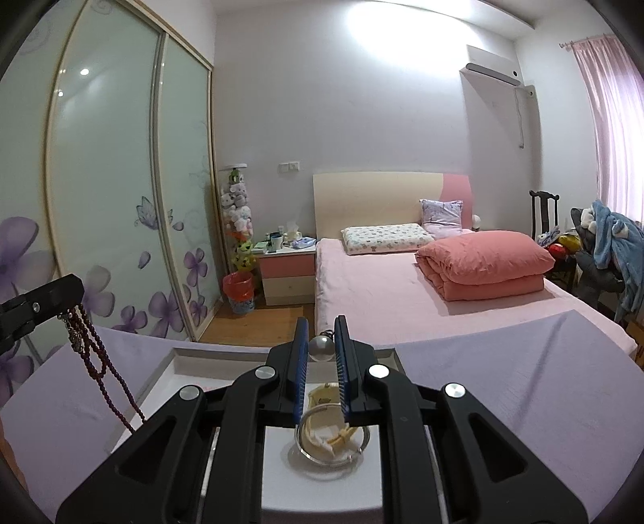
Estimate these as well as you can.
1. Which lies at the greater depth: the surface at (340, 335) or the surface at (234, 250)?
That's the surface at (234, 250).
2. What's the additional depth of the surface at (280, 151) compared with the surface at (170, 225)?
Just about 2.0 ft.
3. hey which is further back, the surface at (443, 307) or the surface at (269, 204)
The surface at (269, 204), I'd say.
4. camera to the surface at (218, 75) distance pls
5.6 ft, roughly.
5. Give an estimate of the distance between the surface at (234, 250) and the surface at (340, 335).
approx 6.9 ft
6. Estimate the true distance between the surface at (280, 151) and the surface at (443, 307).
Best guess: 5.7 ft.
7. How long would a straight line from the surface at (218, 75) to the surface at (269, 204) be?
Somewhere around 4.6 ft.
